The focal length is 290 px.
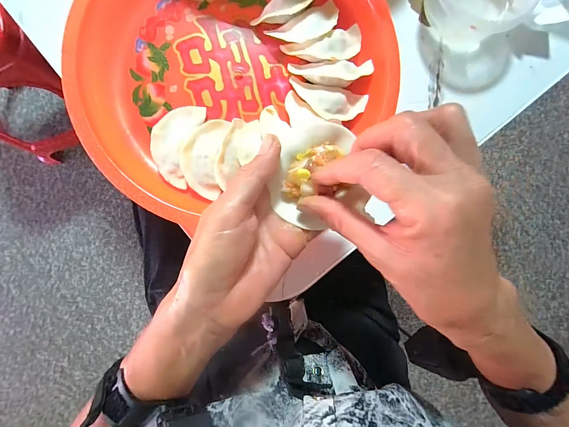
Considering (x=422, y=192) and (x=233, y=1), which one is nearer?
(x=422, y=192)

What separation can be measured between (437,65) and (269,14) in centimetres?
18.0

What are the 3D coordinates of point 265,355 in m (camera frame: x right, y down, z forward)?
(-0.021, 0.157, 0.318)

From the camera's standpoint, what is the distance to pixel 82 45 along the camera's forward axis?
10.09 inches

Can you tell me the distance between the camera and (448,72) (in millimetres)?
305

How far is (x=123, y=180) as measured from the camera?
25.7 cm

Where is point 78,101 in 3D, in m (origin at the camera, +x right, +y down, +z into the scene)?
(-0.182, -0.099, 0.256)

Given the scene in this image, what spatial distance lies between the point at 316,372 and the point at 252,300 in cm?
16.3

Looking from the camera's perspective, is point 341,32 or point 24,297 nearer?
point 341,32

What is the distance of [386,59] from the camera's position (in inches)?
10.89

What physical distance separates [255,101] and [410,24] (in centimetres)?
18.5

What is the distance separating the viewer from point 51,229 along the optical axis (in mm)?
914

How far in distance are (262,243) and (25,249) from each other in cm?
106.1

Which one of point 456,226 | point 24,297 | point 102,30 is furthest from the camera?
point 24,297

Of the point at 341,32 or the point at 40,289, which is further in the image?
the point at 40,289

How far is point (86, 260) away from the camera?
0.924m

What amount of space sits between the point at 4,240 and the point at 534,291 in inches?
67.27

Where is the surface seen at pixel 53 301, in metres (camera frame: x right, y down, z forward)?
(-0.727, 0.277, 0.908)

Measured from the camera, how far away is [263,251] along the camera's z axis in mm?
200

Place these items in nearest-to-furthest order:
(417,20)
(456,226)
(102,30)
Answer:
(456,226), (102,30), (417,20)

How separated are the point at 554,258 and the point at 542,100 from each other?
0.530 metres

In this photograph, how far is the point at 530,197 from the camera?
959 mm

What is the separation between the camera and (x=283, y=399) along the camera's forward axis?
258 mm
